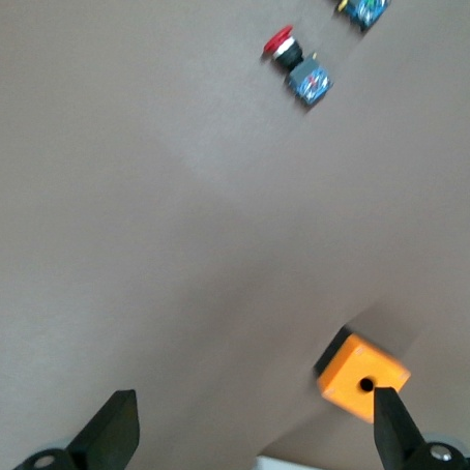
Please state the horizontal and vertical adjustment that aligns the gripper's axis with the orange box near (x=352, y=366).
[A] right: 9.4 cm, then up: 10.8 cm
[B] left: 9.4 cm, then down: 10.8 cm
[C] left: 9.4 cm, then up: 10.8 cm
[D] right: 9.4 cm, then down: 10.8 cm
D
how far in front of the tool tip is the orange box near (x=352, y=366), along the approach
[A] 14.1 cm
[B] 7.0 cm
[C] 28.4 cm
C
